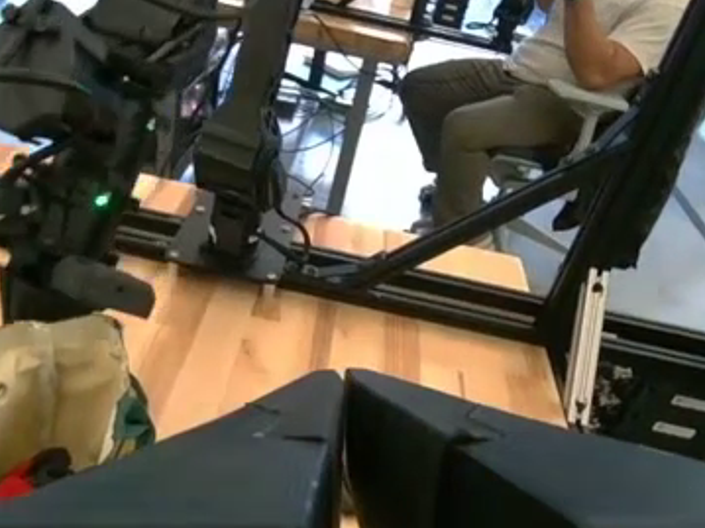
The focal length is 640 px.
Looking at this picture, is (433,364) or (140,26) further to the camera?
(433,364)

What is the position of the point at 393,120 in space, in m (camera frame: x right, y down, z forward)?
(0.212, -0.775, 3.529)

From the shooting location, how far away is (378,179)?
2880 millimetres

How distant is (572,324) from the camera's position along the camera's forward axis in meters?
0.69

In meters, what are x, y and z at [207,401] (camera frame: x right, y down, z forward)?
(-0.127, 0.119, 0.538)

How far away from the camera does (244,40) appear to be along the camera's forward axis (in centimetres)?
56.8

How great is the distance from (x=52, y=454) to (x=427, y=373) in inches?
14.39

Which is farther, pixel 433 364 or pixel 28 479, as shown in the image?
pixel 433 364

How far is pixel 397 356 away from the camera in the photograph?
2.134ft

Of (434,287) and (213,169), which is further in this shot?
(434,287)

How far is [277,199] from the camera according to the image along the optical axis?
0.69 m

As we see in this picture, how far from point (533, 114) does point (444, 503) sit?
220.1 centimetres

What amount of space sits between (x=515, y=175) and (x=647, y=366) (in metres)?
1.67

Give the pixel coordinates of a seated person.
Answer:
(576,30)

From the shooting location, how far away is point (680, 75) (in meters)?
0.56

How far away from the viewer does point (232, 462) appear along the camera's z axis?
2.10 inches

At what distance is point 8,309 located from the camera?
393mm

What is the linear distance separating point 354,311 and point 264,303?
10.0 centimetres
